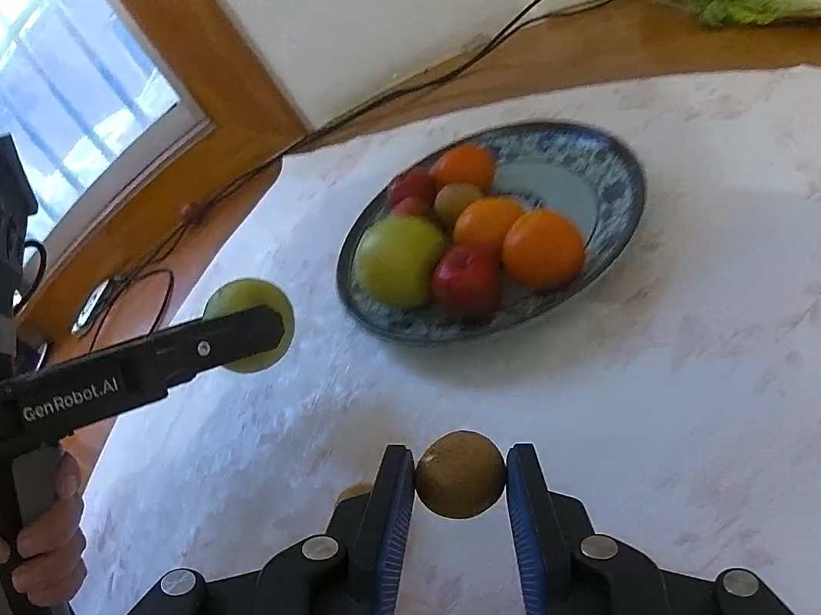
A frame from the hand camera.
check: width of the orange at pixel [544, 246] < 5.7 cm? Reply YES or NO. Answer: YES
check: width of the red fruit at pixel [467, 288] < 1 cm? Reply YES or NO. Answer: NO
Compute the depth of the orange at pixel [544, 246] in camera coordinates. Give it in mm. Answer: The camera is 190 mm from the orange at pixel [544, 246].
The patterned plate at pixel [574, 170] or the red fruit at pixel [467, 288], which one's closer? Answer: Should be the red fruit.
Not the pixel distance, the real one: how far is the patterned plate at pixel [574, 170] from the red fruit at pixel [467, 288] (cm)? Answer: I get 11.4 cm.
